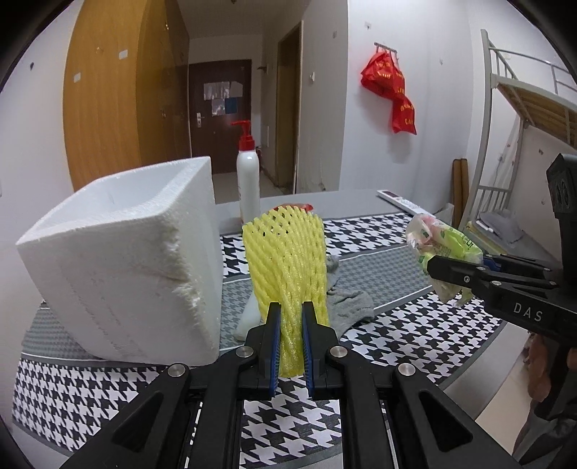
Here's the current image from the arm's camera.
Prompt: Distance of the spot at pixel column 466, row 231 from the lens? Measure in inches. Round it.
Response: 45

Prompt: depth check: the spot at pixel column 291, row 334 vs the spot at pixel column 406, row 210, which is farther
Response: spot at pixel column 406, row 210

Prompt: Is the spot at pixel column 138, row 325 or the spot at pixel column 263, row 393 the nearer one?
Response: spot at pixel column 263, row 393

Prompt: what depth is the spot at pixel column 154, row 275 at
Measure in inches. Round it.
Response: 5

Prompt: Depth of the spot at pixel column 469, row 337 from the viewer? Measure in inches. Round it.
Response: 8

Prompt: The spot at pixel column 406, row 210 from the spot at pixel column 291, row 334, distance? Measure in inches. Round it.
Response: 20

